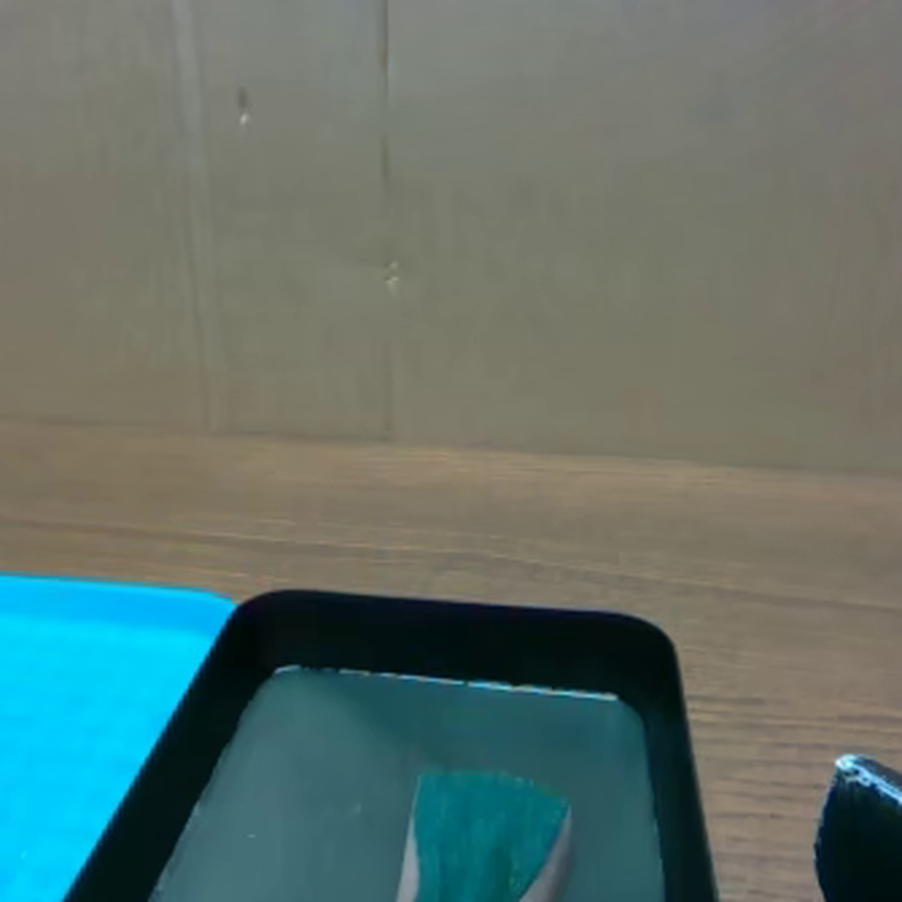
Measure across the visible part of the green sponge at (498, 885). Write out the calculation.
True size ≈ 4.8 cm
Opposite edges: (404, 863), (554, 898)
Apparent size = √((554 - 404)² + (898 - 863)²) = 154 px
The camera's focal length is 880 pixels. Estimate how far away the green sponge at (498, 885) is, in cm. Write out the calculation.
Distance from the camera = focal length · true size / apparent size = 880 · 4.8 / 154 = 27.4 cm
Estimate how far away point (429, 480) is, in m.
0.60
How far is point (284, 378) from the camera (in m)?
0.66
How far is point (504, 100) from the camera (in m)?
0.55
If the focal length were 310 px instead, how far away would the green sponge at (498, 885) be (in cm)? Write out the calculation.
Distance from the camera = focal length · true size / apparent size = 310 · 4.8 / 154 = 9.7 cm
